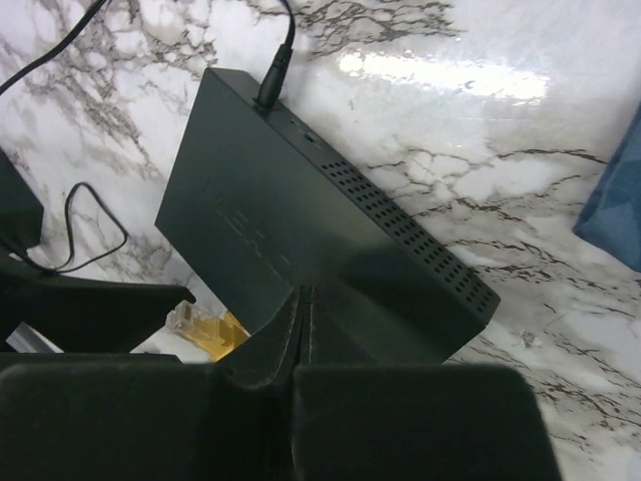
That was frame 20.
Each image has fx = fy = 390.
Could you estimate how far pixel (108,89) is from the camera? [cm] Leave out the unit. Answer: 26.1
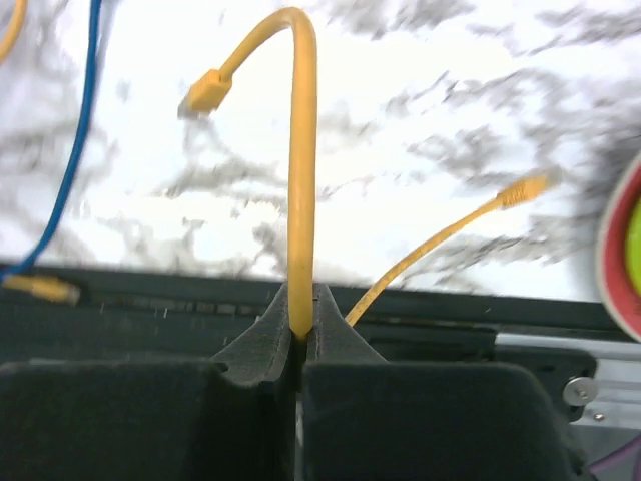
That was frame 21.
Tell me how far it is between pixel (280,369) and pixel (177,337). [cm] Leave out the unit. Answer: 30.4
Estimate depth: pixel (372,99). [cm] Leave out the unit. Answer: 28.0
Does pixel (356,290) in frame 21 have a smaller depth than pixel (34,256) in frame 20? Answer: yep
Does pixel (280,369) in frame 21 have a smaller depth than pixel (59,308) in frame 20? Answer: yep
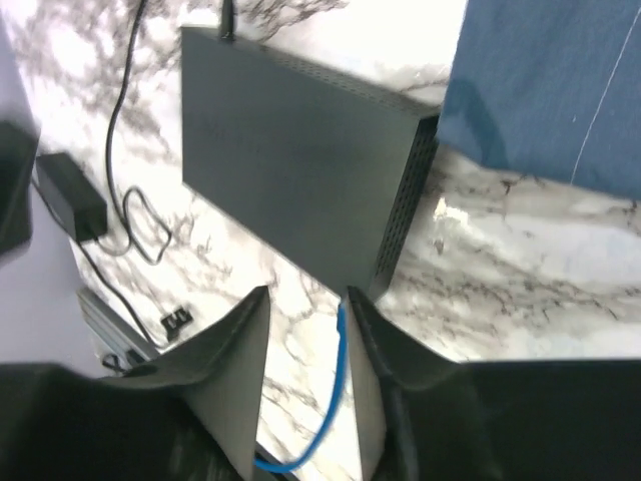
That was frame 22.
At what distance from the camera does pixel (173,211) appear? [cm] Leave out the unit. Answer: 34.9
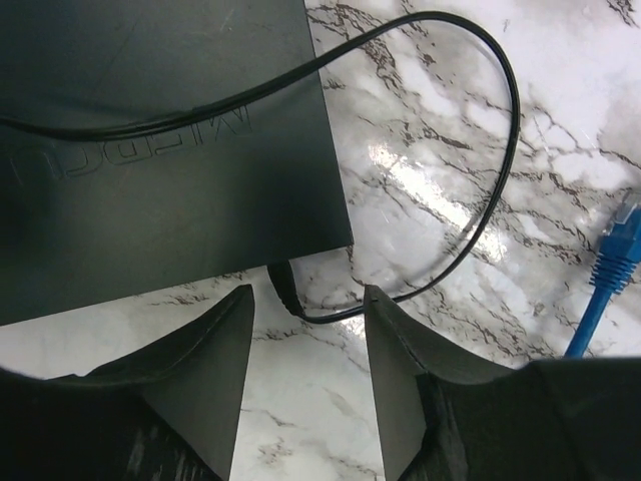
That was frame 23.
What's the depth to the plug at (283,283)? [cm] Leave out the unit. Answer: 15.6
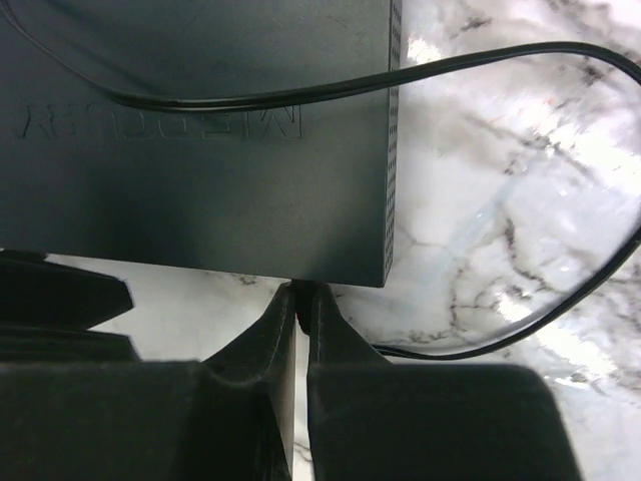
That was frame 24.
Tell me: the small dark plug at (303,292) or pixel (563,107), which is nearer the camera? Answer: pixel (563,107)
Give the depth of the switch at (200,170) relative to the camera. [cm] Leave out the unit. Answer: 12.0
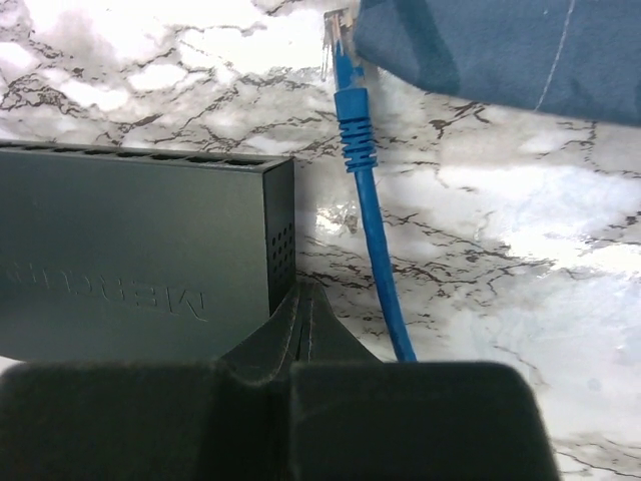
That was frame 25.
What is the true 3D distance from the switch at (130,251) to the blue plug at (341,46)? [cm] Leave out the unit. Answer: 9.7
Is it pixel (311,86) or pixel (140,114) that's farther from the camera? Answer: pixel (140,114)
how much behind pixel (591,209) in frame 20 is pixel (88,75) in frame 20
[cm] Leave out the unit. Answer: 14.6
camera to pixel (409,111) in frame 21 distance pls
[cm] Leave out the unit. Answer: 28.2
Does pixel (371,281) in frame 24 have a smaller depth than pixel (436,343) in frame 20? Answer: yep
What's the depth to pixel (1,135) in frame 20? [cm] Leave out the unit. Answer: 37.8
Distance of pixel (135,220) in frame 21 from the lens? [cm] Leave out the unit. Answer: 31.4
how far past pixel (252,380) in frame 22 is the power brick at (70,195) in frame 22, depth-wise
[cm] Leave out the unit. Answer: 33.1
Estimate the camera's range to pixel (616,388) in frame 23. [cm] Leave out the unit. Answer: 3.2
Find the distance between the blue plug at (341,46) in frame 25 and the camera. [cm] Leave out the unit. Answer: 10.7
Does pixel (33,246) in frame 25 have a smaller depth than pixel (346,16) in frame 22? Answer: yep
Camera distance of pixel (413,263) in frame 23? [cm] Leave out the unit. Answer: 16.6
